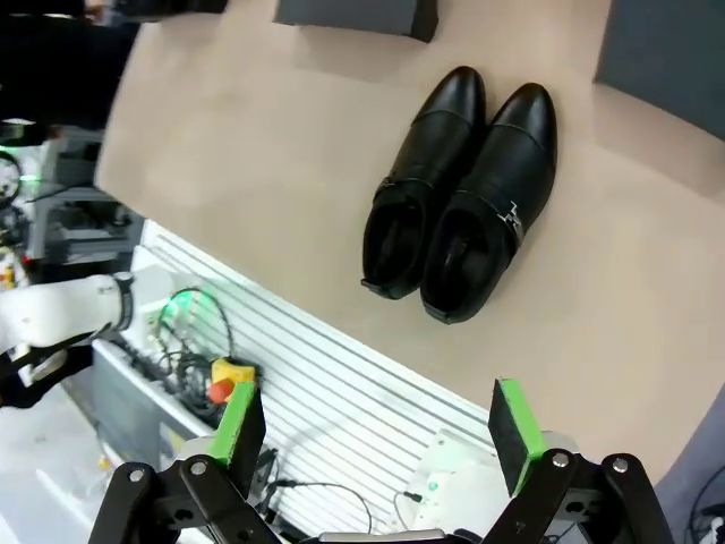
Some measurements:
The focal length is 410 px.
* **camera depth of pixel (568, 61):** 382 millimeters
* **the slatted panel at (341, 384) z distance from camera:** 711 millimeters
* **pixel (409, 51) depth value:** 463 millimeters
* **foreground pick, pixel (453, 363) vs pixel (471, 124):** Pixel (471, 124)
* **farther-by pixel (326, 166) vs pixel (446, 168):** 139 millimeters
* **pixel (130, 190) depth value:** 733 millimeters
